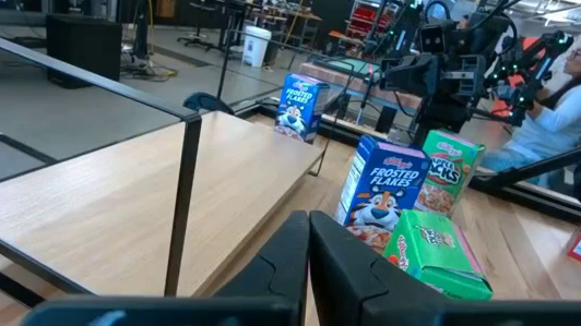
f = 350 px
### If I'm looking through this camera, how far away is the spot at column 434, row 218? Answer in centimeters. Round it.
25 centimeters.

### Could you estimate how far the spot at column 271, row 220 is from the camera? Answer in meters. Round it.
0.42 meters.

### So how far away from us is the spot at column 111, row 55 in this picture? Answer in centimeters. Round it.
353 centimeters.

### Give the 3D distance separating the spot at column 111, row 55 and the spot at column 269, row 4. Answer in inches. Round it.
86 inches.

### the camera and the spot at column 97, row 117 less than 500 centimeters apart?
Yep.

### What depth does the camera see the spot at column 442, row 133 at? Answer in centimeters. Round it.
52 centimeters.

